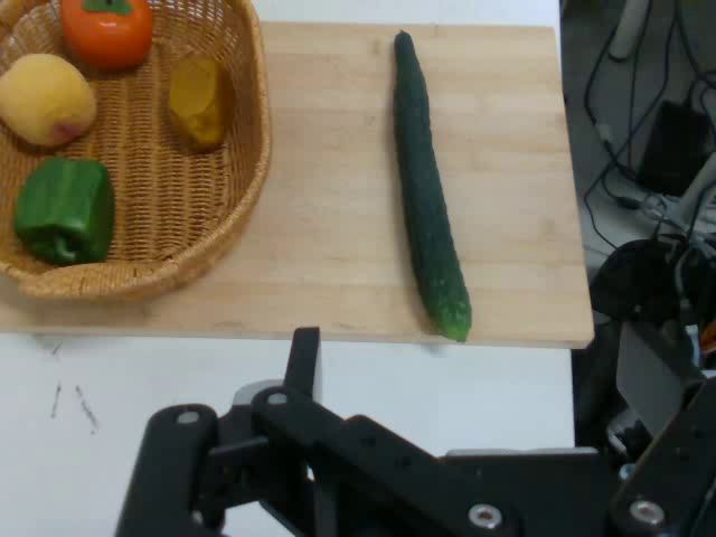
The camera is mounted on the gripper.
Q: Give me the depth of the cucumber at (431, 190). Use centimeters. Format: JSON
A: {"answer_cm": 59.3}
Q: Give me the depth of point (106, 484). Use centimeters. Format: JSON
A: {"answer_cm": 51.7}
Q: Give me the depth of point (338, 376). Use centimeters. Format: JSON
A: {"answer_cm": 55.1}
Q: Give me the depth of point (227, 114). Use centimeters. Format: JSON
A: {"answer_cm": 62.3}
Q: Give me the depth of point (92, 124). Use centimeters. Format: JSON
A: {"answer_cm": 65.1}
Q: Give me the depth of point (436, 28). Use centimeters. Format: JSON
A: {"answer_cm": 72.3}
